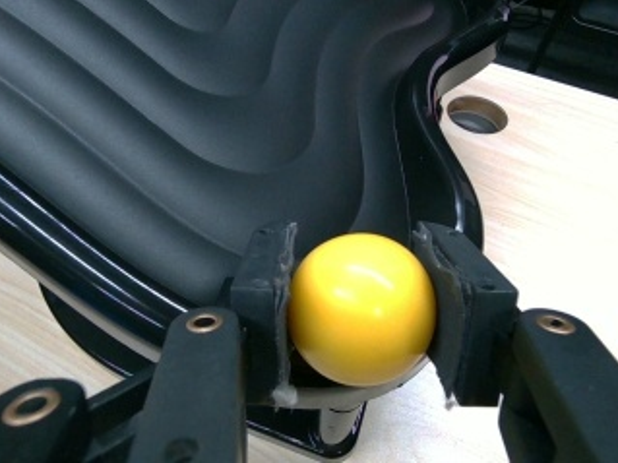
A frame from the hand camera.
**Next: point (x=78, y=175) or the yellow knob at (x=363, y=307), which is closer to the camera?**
The yellow knob at (x=363, y=307).

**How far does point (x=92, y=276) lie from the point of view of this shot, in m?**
It's about 0.109m away.

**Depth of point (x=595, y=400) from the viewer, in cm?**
About 5.3cm.

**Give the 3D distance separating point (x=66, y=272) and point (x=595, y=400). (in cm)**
They're about 11.4cm apart.

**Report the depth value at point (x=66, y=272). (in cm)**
Looks like 10.9cm.

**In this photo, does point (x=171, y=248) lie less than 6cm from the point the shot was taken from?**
no

